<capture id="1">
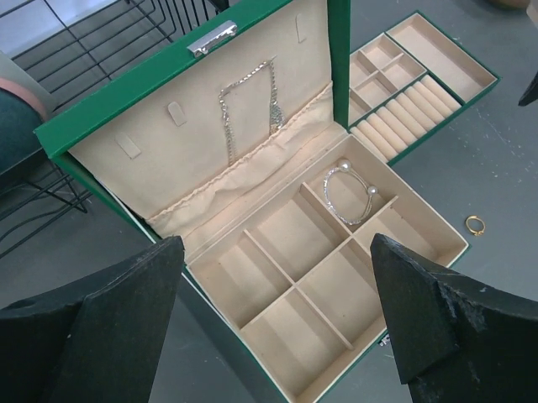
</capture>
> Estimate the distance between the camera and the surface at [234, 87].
24.8 cm.
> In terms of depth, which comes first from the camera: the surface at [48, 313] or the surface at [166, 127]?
The surface at [48, 313].
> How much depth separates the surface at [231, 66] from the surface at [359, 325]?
11.1 cm.
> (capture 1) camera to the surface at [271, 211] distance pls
36.9 cm.
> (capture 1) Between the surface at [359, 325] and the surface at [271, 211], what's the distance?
15.4 cm.
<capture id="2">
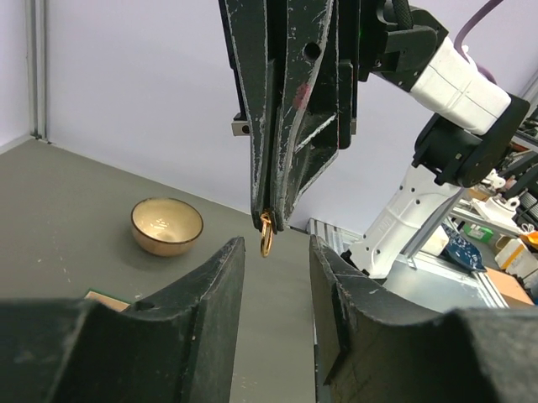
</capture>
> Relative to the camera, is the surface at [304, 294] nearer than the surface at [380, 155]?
Yep.
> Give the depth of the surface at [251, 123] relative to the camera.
14.9 cm.
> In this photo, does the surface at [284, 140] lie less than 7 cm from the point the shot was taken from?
Nope.
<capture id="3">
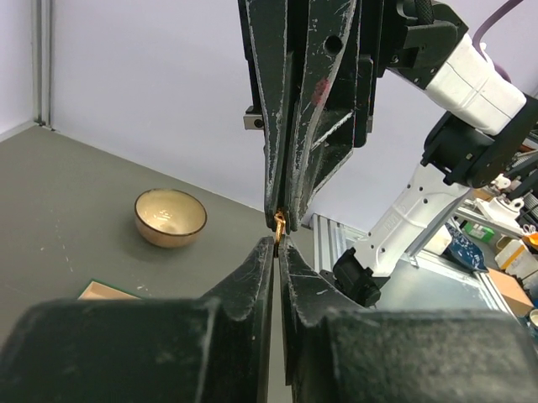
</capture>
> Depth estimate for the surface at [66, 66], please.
74.5 cm.
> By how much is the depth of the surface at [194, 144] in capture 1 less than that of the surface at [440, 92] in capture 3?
5.9 cm.
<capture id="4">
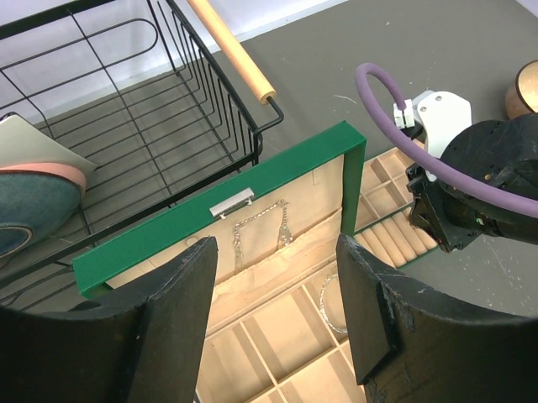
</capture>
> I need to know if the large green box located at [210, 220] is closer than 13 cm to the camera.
Nope.
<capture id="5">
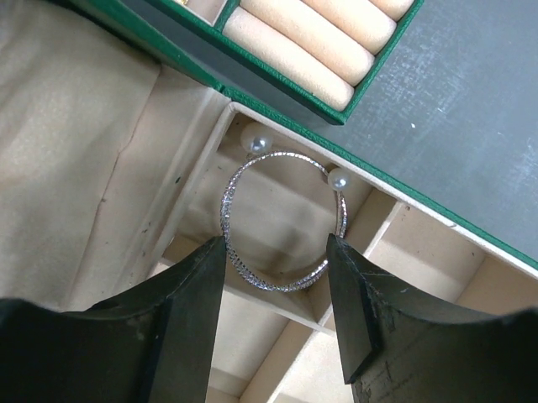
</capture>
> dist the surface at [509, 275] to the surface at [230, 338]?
15.3 cm.
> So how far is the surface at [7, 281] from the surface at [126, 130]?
5.0 cm.
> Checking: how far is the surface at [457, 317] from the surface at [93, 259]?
10.9 cm.
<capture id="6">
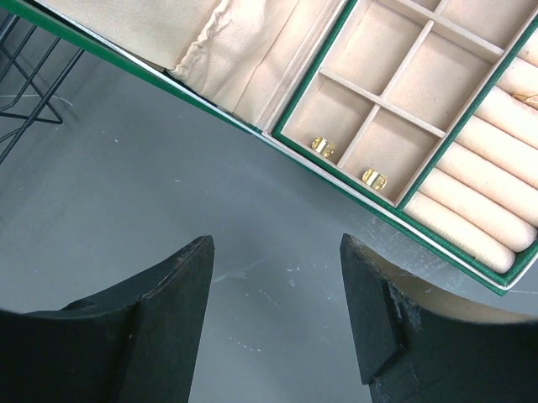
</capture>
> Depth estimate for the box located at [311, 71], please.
19.7 cm.
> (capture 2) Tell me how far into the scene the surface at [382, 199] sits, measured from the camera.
86.7 cm.
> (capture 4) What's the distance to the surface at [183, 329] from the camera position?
9.8 cm.
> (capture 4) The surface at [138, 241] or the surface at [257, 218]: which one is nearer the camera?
The surface at [138, 241].
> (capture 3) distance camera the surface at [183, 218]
65.7 cm.
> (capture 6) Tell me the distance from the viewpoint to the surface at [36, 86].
28.9 cm.
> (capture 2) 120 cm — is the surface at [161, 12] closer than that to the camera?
Yep.
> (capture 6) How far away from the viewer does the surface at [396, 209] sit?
19.1 cm.
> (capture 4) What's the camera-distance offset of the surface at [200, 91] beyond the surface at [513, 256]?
10.8 cm.
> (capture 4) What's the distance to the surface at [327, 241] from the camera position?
37.1 cm.
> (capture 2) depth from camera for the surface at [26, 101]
75.5 cm.
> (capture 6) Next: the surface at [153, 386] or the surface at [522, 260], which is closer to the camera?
The surface at [153, 386].
